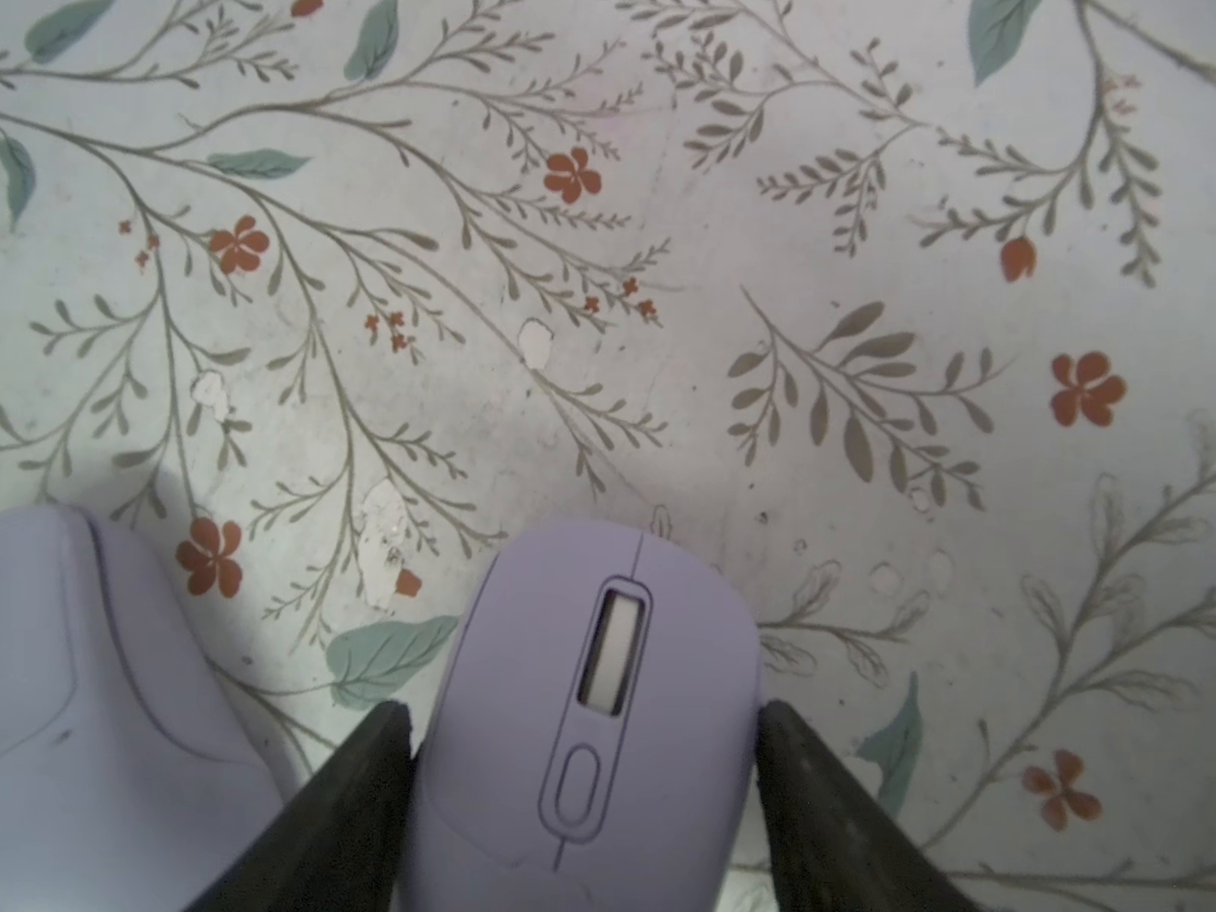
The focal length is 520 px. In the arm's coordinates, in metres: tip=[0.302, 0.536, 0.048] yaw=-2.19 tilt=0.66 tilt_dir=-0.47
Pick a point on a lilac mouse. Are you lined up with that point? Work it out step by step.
Lilac mouse: at (538, 669)
Going straight down, the gripper lands at: (585, 737)
Gap right in the image ≈ -0.005 m
Gap up in the image ≈ 0.015 m
Image right, in the arm's axes = (cos(yaw), sin(yaw)) = (cos(-2.19), sin(-2.19)) = (-0.580, -0.814)
Image up, in the arm's axes = (-sin(yaw), cos(yaw)) = (0.814, -0.580)
Move = gap right * image right + gap up * image up = -0.005 * (-0.580, -0.814) + 0.015 * (0.814, -0.580) = (0.015, -0.005) m
Goal = tip + move = (0.302, 0.536) + (0.015, -0.005) = (0.317, 0.531) m
Distance to move = sqrt(0.015^2 + (-0.005)^2) = 0.016 m
Lined up (within 0.02 m)? 0.016 < 0.02, so yes
